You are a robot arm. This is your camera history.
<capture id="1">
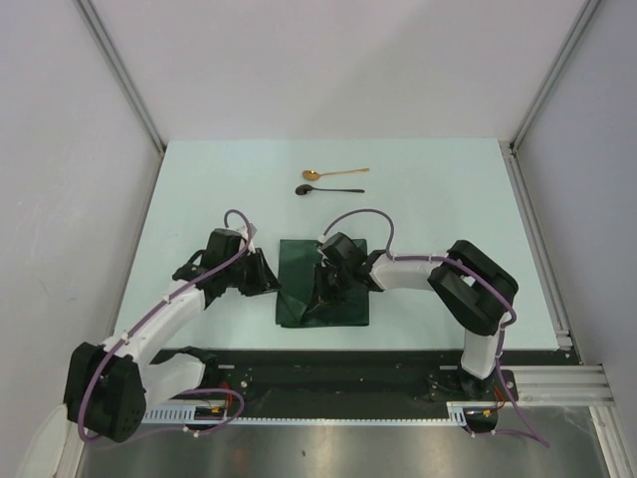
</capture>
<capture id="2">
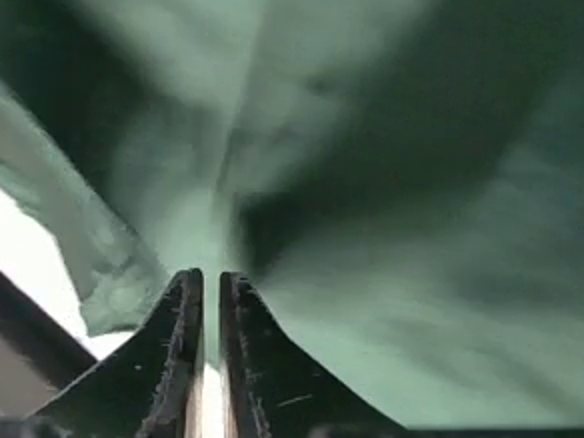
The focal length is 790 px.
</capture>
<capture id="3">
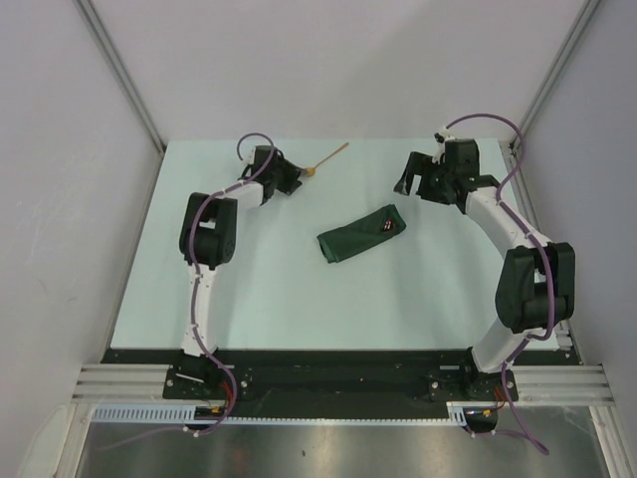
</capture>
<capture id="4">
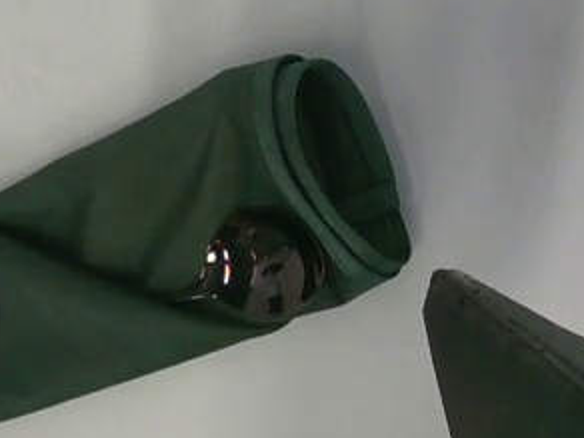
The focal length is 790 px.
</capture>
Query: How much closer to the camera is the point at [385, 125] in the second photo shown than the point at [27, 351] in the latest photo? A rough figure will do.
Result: 21 cm
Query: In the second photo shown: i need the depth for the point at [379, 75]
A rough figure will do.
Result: 11 cm
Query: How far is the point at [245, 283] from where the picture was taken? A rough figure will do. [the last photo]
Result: 28 cm
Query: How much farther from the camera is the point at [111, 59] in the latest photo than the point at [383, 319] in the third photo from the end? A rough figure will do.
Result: 17 cm
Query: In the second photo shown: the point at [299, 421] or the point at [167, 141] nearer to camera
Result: the point at [299, 421]
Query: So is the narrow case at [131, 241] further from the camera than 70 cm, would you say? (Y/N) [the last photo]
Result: N
